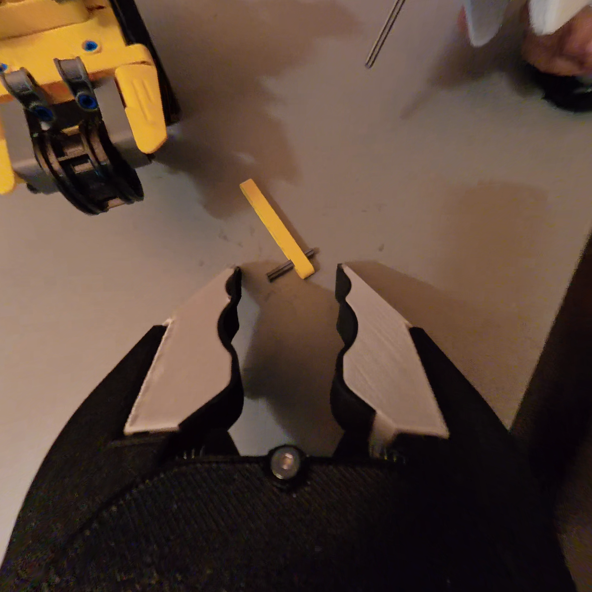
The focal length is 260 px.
- which one is more distant the yellow beam at (275, 226) or pixel (170, 76)
Reply in plain English.
- Of the yellow beam at (275, 226) and pixel (170, 76), the more remote from the camera is pixel (170, 76).
- Between the grey table at (434, 193) and the thin grey rod at (385, 26), what's closest to the camera? Reply in plain English.
- Looking at the grey table at (434, 193) and the thin grey rod at (385, 26), the camera sits closer to the thin grey rod.
- what depth is the short dark axle at (279, 271) at
Answer in m. Reply in plain English.
- The short dark axle at (279, 271) lies at roughly 0.152 meters from the camera.
- the depth at pixel (519, 243)? Answer in m. Reply in plain English.
- The distance from the camera to pixel (519, 243) is 0.159 meters.
- Of the two, pixel (464, 200) and pixel (148, 346), which one is farther back? Reply in plain English.
- Of pixel (464, 200) and pixel (148, 346), the one with the larger depth is pixel (464, 200).
- How much distance lies between the short dark axle at (279, 271) and the yellow beam at (275, 226), point to point? Answer in m. Reply in plain English.
- The yellow beam at (275, 226) lies at a distance from the short dark axle at (279, 271) of about 0.029 meters.
- From the camera, how far is pixel (420, 63)? Answer in m. Reply in plain English.
- The estimated depth of pixel (420, 63) from the camera is 0.190 meters.
- The thin grey rod at (385, 26) to pixel (519, 243), how far? Answer in m. Reply in plain English.
- Between the thin grey rod at (385, 26) and pixel (519, 243), the distance is 0.135 meters.
